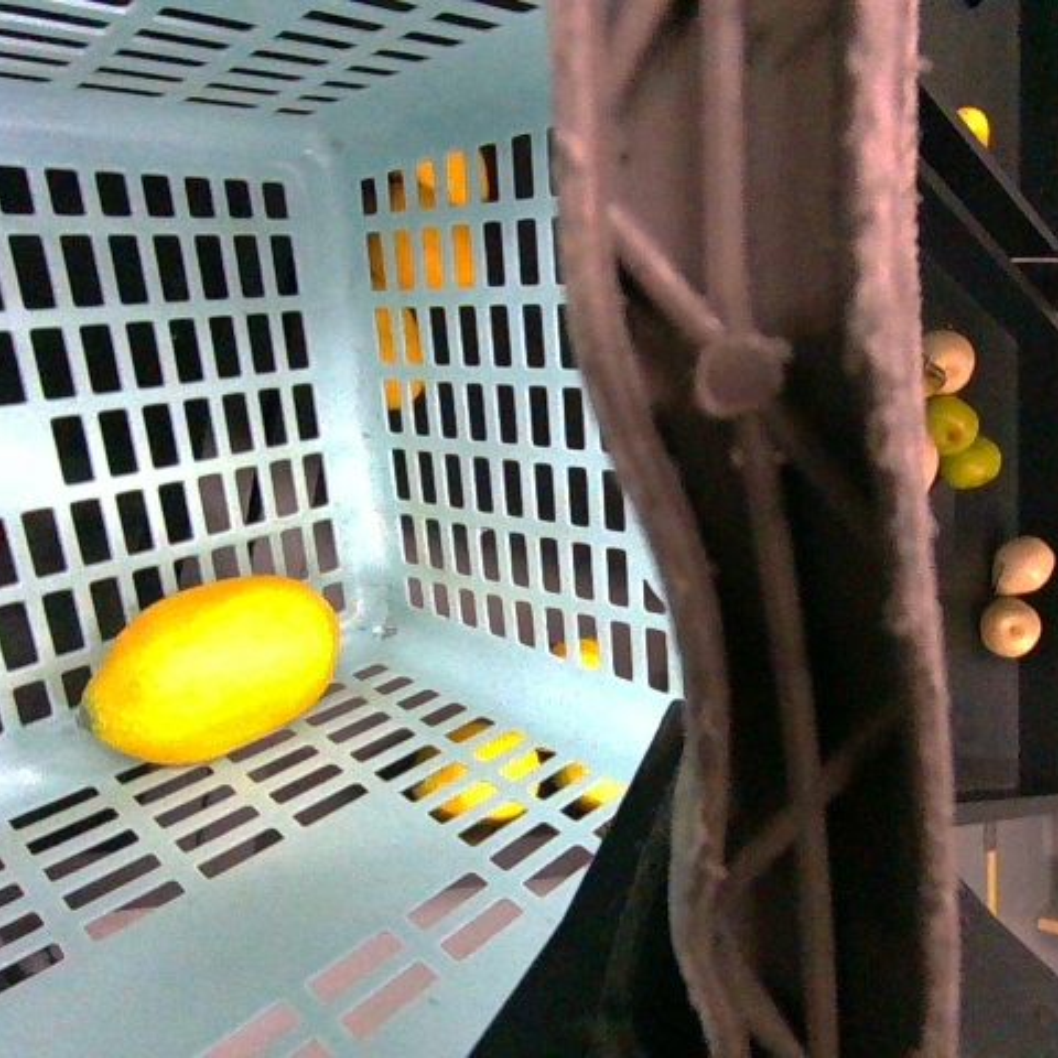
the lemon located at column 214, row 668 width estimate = 0.05 m
